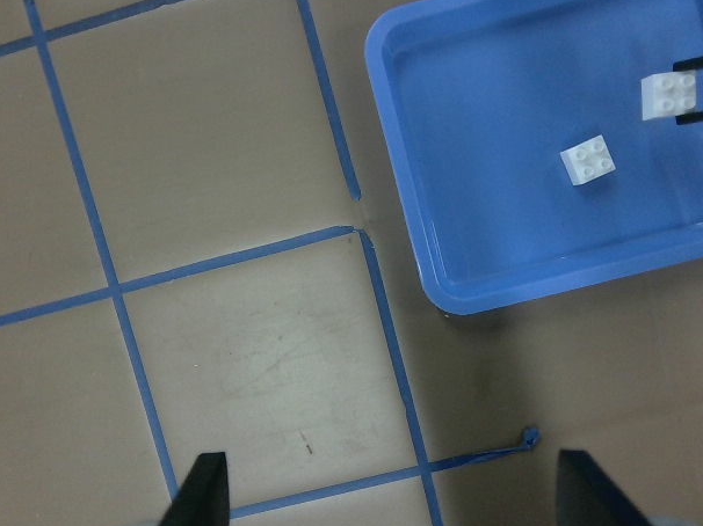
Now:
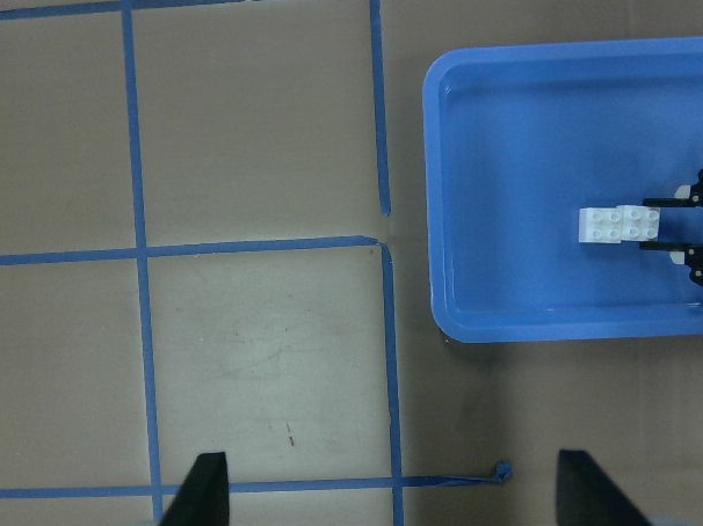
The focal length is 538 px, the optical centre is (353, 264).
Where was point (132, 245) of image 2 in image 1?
[104, 284]
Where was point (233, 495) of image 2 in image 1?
[259, 514]
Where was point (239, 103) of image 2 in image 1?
[179, 115]
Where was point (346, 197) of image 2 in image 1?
[311, 189]
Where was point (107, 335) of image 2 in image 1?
[99, 381]
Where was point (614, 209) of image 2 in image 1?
[595, 138]
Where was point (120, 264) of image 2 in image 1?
[95, 307]
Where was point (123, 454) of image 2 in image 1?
[143, 496]
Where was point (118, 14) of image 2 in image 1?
[34, 50]
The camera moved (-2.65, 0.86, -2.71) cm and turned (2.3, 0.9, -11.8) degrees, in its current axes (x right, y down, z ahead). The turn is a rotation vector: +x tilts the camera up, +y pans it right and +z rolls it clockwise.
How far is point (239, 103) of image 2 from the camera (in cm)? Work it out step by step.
Same point in image 1: (179, 115)
Lens distortion: small
Without the rotation = (179, 115) rotated by (-2.3, -0.9, 11.8) degrees = (204, 104)
Shift in x = 204 - 239 = -35 px
Pixels from centre = 204 - 353 = -149 px
Depth = (focal length · move right - pixels from centre · move ahead) / shift = (538 · (-2.65) - (-149) · (-2.71)) / (-35) = (-1425.7 - 403.79) / (-35) = -1829.49 / (-35) = 52.3 cm
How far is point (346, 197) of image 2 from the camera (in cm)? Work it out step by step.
Same point in image 1: (311, 189)
Lens distortion: small
Without the rotation = (311, 189) rotated by (-2.3, -0.9, 11.8) degrees = (317, 203)
Shift in x = 317 - 346 = -29 px
Pixels from centre = 317 - 353 = -36 px
Depth = (focal length · move right - pixels from centre · move ahead) / shift = (538 · (-2.65) - (-36) · (-2.71)) / (-29) = (-1425.7 - 97.56) / (-29) = -1523.26 / (-29) = 52.5 cm
